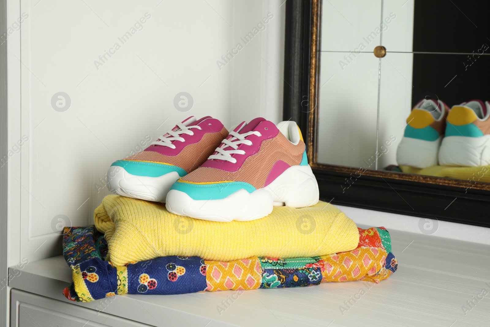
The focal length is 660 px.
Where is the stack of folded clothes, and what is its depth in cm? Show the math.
Position in the image: (220, 219)
Edge pixels: (65, 229), (382, 227)
Size in the image = sqrt((382 - 65)**2 + (229 - 227)**2) = 317 px
Real size ~ 49.7 cm
Distance = focal length * real size / size in the image = 660 * 49.7 / 317 = 103.5 cm
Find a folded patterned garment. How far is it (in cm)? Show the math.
Position in the image: (217, 272)
Edge pixels: (72, 272), (396, 265)
Size in the image = sqrt((396 - 72)**2 + (272 - 265)**2) = 324 px
Real size ~ 49.2 cm
Distance = focal length * real size / size in the image = 660 * 49.2 / 324 = 100.2 cm
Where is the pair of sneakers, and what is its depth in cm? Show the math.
Position in the image: (220, 170)
Edge pixels: (107, 173), (310, 167)
Size in the image = sqrt((310 - 107)**2 + (173 - 167)**2) = 203 px
Real size ~ 33.3 cm
Distance = focal length * real size / size in the image = 660 * 33.3 / 203 = 108.3 cm
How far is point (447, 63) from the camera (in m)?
1.36
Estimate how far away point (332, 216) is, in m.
1.09
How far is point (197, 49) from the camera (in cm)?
143.8
